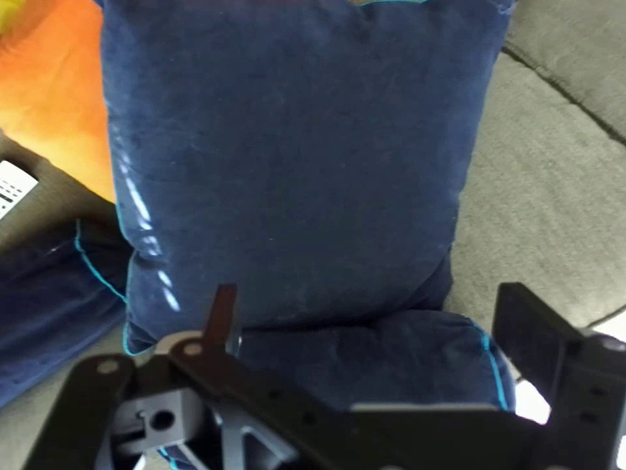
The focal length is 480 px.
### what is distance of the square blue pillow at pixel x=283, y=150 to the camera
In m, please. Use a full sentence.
The depth of the square blue pillow at pixel x=283, y=150 is 0.424 meters.

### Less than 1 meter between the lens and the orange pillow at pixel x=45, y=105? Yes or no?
Yes.

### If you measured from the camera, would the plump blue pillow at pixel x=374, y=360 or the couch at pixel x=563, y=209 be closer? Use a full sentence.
Of the couch at pixel x=563, y=209 and the plump blue pillow at pixel x=374, y=360, the one nearer the lens is the plump blue pillow.

